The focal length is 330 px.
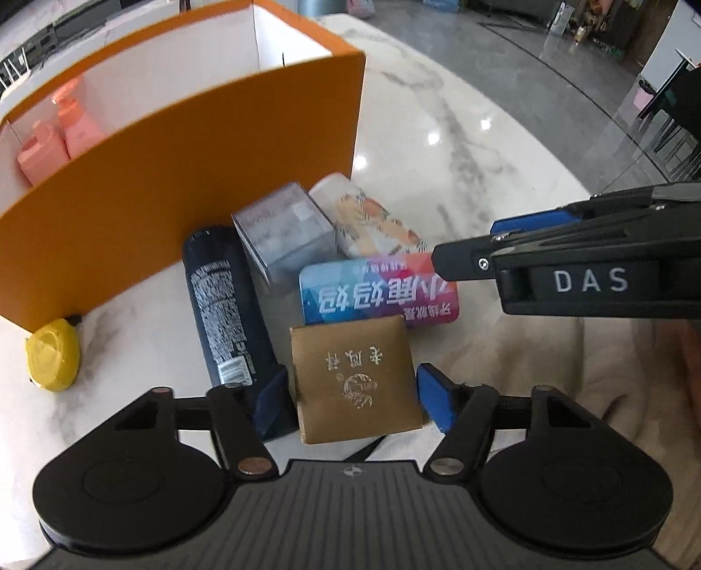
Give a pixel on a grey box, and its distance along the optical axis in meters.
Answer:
(285, 236), 0.165 meters

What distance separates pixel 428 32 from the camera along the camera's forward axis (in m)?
1.32

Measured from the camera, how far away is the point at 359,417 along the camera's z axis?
130mm

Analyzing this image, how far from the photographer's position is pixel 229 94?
0.12 metres

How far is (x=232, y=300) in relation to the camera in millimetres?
160

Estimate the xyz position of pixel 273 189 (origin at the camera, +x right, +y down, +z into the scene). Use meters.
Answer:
(-0.048, -0.063, 0.189)

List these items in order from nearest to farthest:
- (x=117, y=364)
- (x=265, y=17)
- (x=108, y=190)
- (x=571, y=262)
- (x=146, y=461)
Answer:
(x=146, y=461), (x=571, y=262), (x=108, y=190), (x=117, y=364), (x=265, y=17)

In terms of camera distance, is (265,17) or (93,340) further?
(265,17)

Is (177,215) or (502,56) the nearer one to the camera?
(177,215)

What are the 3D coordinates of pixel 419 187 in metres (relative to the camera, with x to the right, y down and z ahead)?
(0.054, -0.083, 0.247)

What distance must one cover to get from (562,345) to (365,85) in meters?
0.32

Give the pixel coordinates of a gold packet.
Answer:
[355, 376]

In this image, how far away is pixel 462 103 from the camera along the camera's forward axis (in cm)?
31.2

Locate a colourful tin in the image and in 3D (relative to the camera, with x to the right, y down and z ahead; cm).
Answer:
(376,289), at (1.2, -0.2, 15.6)

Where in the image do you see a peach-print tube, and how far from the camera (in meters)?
[368, 215], 0.194 meters

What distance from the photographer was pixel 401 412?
0.13 metres

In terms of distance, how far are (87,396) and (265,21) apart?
1.054 feet

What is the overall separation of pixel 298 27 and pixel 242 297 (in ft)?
0.61

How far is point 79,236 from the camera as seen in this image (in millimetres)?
125

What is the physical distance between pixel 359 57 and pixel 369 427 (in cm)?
17.7

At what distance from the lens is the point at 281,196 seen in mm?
175

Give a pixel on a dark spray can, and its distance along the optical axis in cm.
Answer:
(223, 302), 15.8 cm

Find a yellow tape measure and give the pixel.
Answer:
[52, 359]
